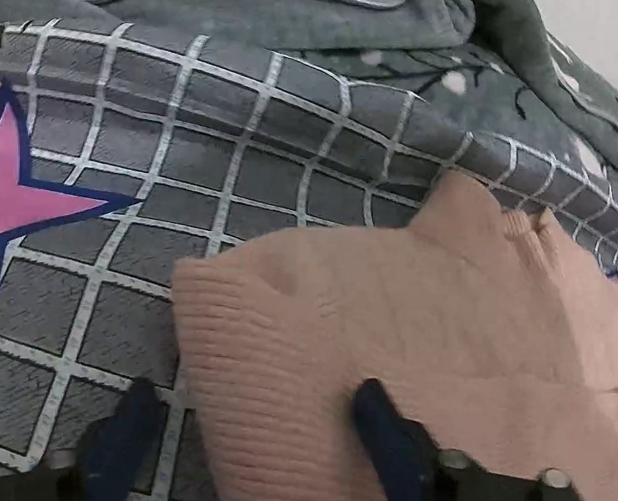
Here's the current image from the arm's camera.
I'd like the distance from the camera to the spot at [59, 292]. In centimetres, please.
About 11.9 cm

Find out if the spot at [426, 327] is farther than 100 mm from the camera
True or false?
True

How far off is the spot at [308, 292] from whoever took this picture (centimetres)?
About 13.6 cm

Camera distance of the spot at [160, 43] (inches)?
About 6.5 in

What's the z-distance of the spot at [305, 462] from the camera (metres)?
About 0.086 m

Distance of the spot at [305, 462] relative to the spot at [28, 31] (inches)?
About 9.5 in

